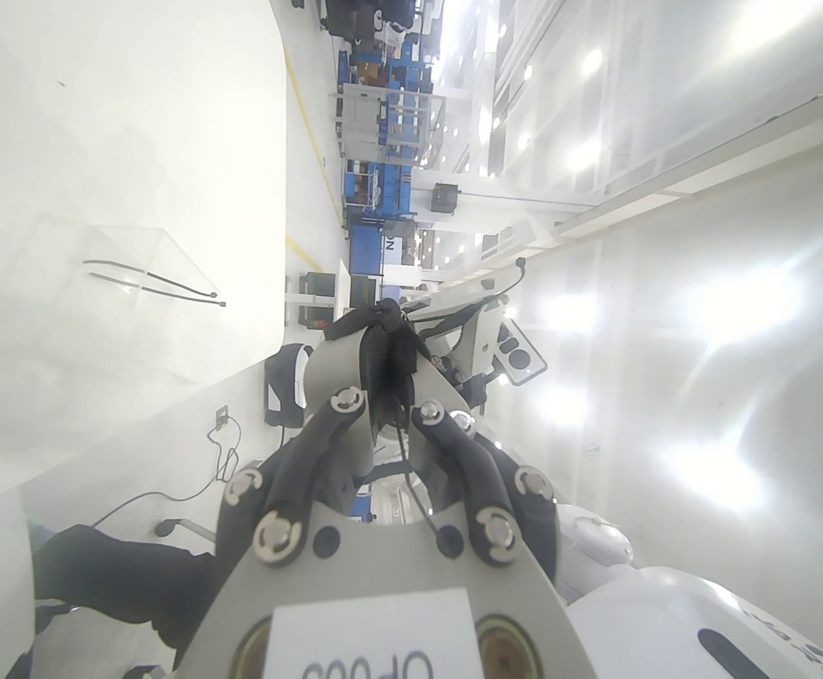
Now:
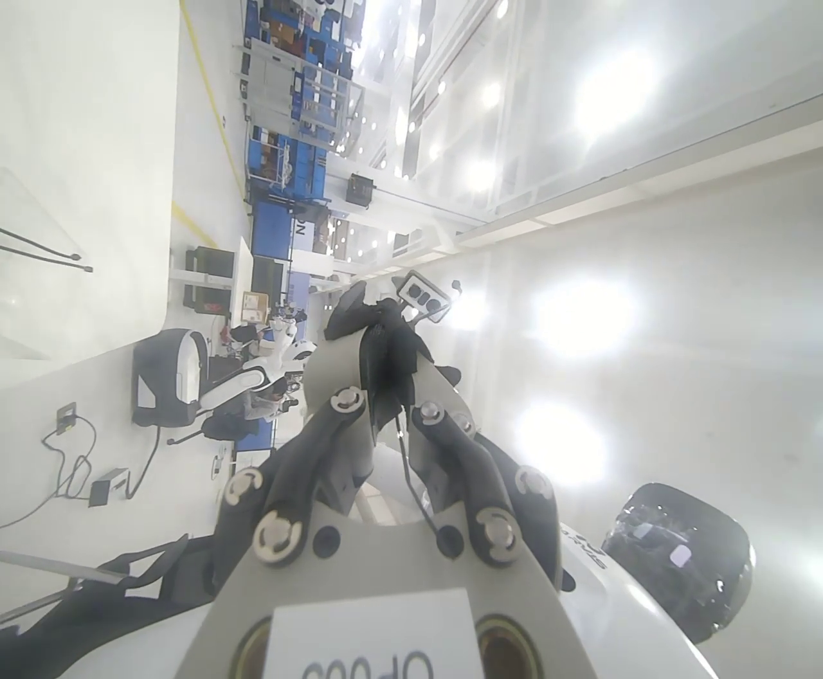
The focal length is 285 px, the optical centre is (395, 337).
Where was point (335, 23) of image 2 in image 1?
[415, 45]
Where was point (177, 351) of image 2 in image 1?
[295, 363]
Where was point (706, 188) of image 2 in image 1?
out of view
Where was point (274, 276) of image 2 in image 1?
[368, 291]
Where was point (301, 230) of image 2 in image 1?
[390, 246]
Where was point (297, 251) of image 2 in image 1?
[387, 265]
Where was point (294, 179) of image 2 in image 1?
[382, 200]
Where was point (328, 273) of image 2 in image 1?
[416, 283]
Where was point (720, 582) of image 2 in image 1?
out of view
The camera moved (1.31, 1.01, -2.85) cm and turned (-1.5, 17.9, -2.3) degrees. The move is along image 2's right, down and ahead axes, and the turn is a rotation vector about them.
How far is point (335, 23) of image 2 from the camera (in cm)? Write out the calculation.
In image 1: (415, 45)
Lens distortion: small
With the camera's turn undone = (415, 45) rotated by (1.5, -17.9, 2.3) degrees = (337, 22)
Parallax in x = 337 - 335 = 2 px, too small to triangulate
Estimated depth ≈ 470.2 cm
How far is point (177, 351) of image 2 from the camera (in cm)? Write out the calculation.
In image 1: (295, 363)
Lens distortion: small
With the camera's turn undone = (295, 363) rotated by (1.5, -17.9, 2.3) degrees = (178, 353)
Parallax in y = 353 - 351 = 2 px, too small to triangulate
Estimated depth ≈ 191.8 cm
